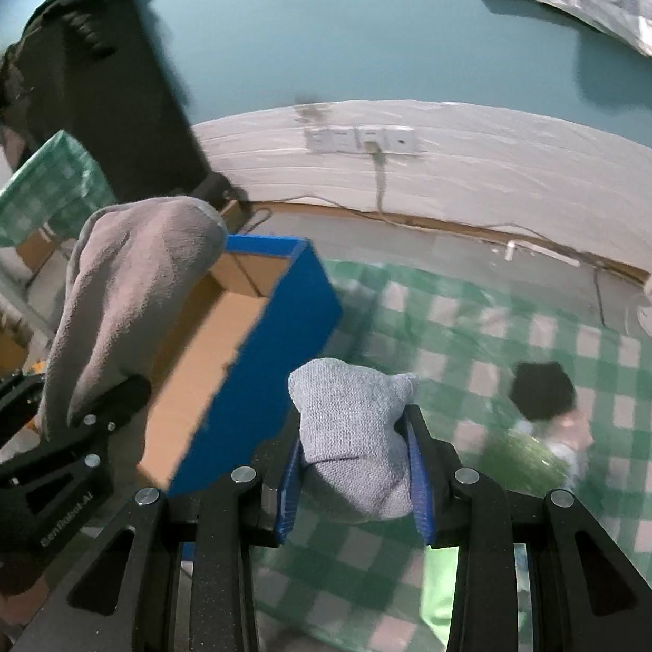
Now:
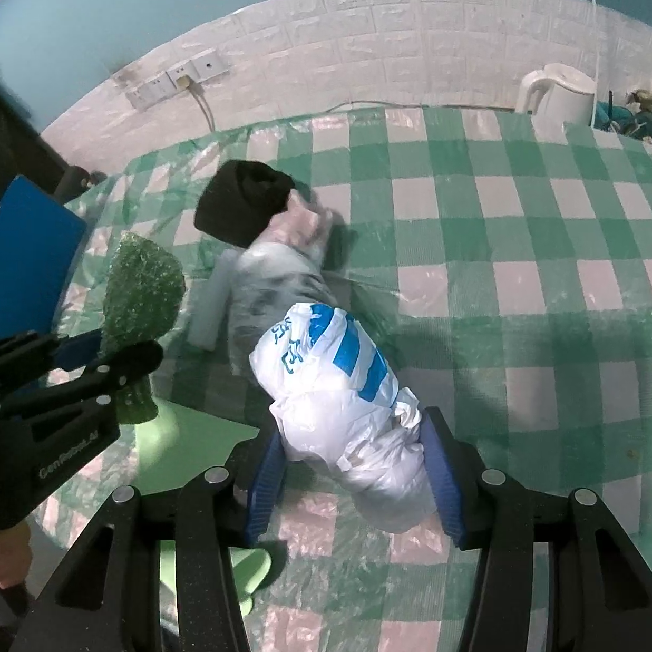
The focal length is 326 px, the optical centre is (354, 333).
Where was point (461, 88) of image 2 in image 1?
[604, 241]
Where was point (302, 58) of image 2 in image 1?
[487, 172]
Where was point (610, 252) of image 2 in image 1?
out of view
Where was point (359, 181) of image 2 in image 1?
[598, 389]
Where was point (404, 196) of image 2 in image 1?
[618, 408]
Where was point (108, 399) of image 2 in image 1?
on the gripper
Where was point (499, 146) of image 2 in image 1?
out of view
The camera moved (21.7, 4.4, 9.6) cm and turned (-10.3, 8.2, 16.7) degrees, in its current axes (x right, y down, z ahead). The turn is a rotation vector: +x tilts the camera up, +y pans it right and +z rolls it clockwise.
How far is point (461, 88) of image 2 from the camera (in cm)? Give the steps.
In image 1: (604, 241)
Lens distortion: too large to triangulate
Depth ≈ 60.2 cm
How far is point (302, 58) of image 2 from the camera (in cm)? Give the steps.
In image 1: (487, 172)
Lens distortion: too large to triangulate
Depth ≈ 55.8 cm
